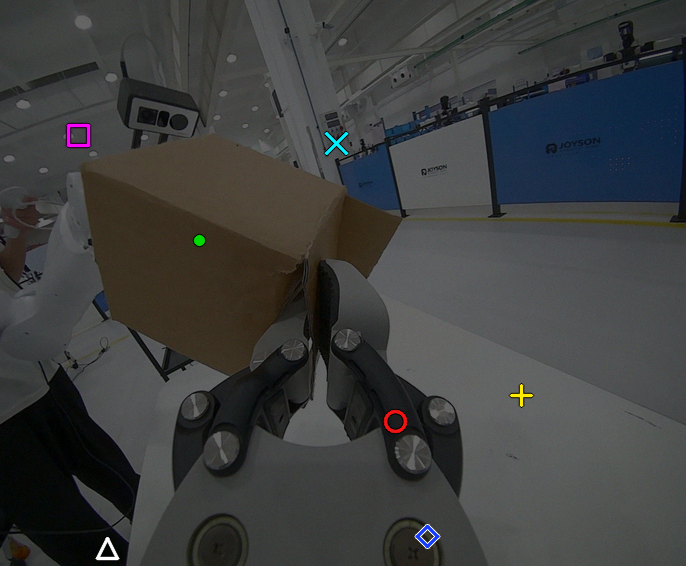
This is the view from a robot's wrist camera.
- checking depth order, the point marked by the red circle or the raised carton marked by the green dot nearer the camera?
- the point marked by the red circle
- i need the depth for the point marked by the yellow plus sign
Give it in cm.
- 32 centimetres
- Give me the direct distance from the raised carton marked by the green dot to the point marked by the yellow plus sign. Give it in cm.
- 41 centimetres
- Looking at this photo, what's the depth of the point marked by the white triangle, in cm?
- 67 centimetres
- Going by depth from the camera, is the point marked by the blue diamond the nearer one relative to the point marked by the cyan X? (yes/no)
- yes
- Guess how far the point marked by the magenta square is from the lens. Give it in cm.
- 439 centimetres
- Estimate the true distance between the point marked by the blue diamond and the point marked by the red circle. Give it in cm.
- 2 centimetres
